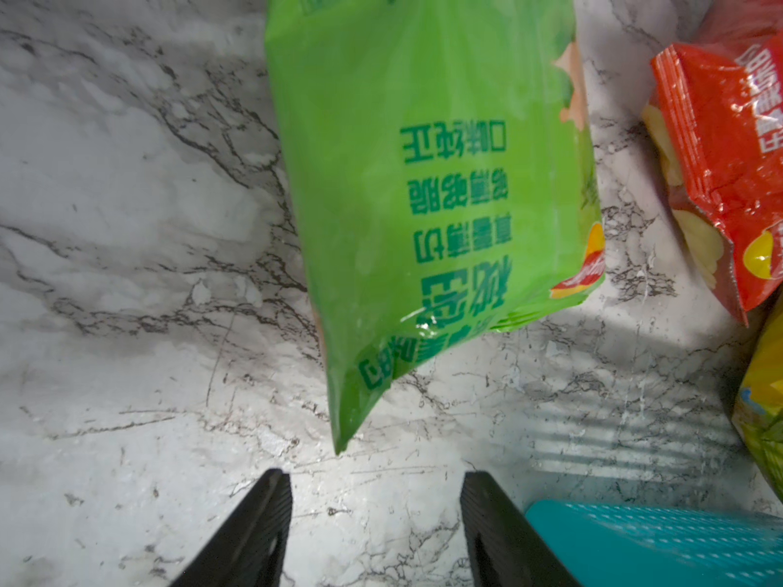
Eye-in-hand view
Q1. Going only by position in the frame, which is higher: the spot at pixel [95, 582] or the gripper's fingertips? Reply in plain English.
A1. In the frame, the gripper's fingertips appear higher than the spot at pixel [95, 582].

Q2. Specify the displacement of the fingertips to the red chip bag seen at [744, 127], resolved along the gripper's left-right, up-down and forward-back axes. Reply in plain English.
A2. Travel 17.6cm to the right, 8.6cm up and 11.2cm forward.

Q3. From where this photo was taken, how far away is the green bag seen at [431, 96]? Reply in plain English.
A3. The depth is 8.1cm.

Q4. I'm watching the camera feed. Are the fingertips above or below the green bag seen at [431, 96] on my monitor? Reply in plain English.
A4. In the 2D image, the fingertips are below the green bag seen at [431, 96].

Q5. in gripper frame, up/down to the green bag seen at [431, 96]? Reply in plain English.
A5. Shift 9.3cm up to line up.

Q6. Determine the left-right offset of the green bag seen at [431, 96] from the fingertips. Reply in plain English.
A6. Maybe 1.4cm to the right.

